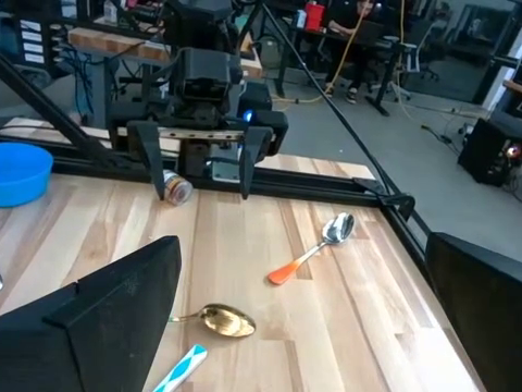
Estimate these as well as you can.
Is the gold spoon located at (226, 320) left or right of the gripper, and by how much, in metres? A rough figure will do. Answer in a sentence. The lateral move that lines the hand up with the gold spoon located at (226, 320) is 0.07 metres to the left.
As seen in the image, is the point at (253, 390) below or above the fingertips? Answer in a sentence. In the image, the point at (253, 390) is below the fingertips.
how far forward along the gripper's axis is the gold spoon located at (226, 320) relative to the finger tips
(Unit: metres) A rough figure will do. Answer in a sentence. Looking down the gripper's axis, the fingertips are behind the gold spoon located at (226, 320) by 0.22 metres.
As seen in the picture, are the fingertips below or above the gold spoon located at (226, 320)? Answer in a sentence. In the picture, the fingertips are above the gold spoon located at (226, 320).
